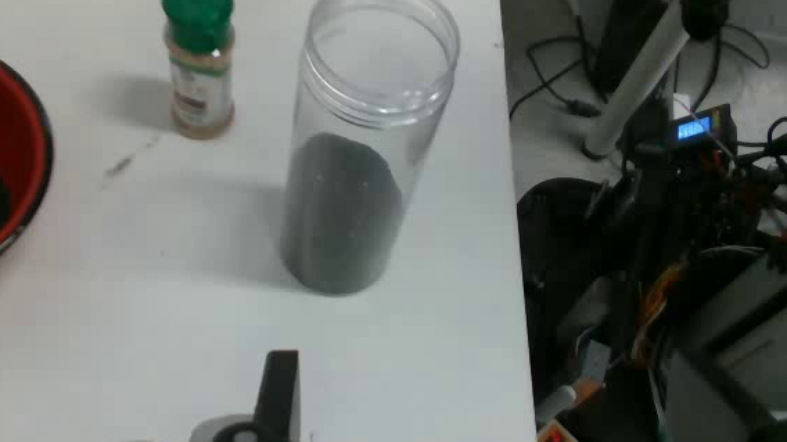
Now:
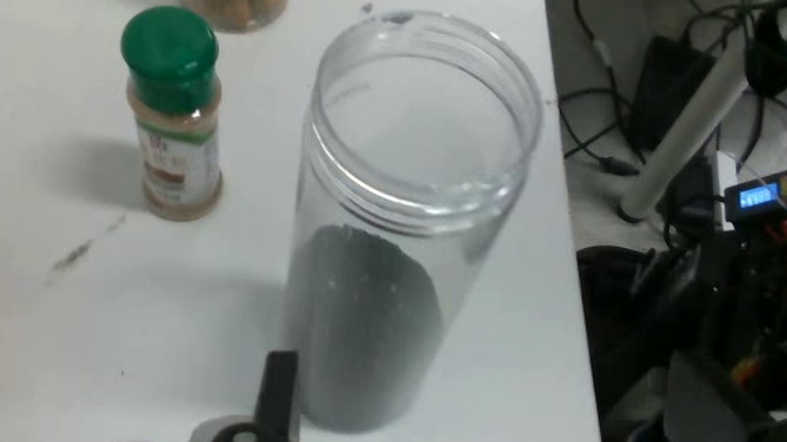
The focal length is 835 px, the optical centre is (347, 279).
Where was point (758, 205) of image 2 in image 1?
[692, 137]
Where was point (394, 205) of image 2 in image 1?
[360, 107]
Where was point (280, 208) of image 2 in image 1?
[280, 130]
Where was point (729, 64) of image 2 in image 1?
[674, 12]
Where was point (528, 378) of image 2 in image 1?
[472, 259]
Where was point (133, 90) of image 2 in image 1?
[169, 34]
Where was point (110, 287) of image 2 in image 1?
[150, 190]
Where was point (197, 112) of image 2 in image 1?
[217, 52]
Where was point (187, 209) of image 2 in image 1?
[207, 130]
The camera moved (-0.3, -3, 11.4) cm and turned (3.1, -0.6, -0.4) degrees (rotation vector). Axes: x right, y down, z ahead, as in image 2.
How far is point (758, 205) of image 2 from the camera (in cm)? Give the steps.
Match in image 1: (692, 137)
Lens distortion: small
Corrected for the turn = (692, 137) rotated by (-3.1, 0.6, 0.4) degrees = (700, 185)
Shift in x = 700 - 758 = -58 px
Pixels from centre = 700 - 347 = 353 px
Depth = (focal length × move right - pixels from centre × move ahead) / shift = (835 × (-0.3) - 353 × 11.4) / (-58) = (-250.5 - 4024.2) / (-58) = -4274.7 / (-58) = 73.7 cm
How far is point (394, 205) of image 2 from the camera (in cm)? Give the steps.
Match in image 1: (360, 107)
Lens distortion: small
Corrected for the turn = (360, 107) rotated by (-3.1, 0.6, 0.4) degrees = (370, 154)
Shift in y = 154 - 205 = -51 px
Pixels from centre = 154 - 279 = -125 px
Depth = (focal length × move down - pixels from centre × move ahead) / shift = (835 × (-3) - (-125) × 11.4) / (-51) = (-2505 - (-1425)) / (-51) = -1080 / (-51) = 21.2 cm
